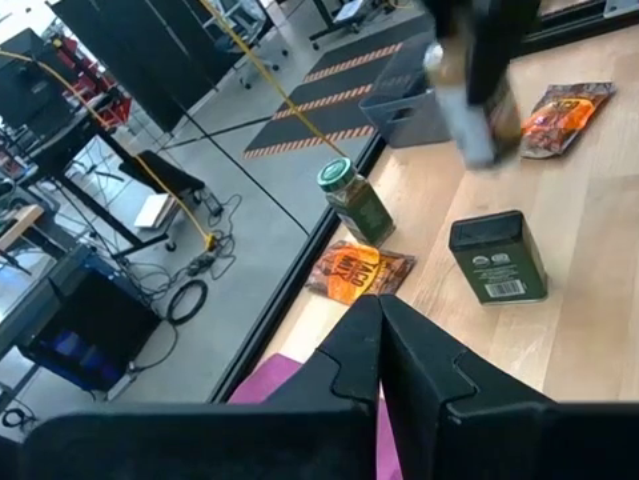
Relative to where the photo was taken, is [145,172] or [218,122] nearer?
[145,172]

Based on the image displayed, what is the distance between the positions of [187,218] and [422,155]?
299.7 centimetres

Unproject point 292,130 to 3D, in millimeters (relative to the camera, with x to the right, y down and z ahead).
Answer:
(-216, -876, 3460)

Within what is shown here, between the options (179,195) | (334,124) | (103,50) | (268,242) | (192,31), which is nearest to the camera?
(268,242)

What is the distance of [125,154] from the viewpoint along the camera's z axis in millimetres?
3055

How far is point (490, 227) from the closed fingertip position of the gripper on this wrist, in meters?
0.258

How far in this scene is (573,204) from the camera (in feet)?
1.339

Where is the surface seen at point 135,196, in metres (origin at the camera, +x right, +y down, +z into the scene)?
(-1.548, -0.364, 3.669)

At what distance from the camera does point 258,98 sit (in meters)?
4.626

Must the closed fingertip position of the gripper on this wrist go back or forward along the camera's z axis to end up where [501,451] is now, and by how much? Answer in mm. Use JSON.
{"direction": "back", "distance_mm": 67}

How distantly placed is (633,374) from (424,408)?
305mm

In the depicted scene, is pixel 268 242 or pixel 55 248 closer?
pixel 268 242

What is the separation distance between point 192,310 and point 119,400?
57.3 cm

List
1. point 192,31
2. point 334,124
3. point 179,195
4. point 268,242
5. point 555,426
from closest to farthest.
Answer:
point 555,426 → point 268,242 → point 334,124 → point 179,195 → point 192,31

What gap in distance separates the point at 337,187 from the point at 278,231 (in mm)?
2042

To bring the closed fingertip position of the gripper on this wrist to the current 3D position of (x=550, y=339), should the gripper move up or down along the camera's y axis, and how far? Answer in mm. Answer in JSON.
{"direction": "down", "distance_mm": 58}

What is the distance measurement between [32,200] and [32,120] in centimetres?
49.9

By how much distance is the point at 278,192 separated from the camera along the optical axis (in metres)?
2.845

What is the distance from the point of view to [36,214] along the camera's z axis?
229.7cm

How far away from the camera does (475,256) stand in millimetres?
344

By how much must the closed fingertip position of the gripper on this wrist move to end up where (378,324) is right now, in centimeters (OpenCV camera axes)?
(-0.2, -0.3, -2.4)

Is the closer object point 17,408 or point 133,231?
point 17,408

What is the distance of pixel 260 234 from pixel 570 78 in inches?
85.44

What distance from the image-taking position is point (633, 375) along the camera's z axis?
286 millimetres

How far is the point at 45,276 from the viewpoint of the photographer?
7.382 ft

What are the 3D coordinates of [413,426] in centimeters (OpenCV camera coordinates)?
(1.6, 3.1, 7.1)

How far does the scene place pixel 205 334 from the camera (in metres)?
2.191
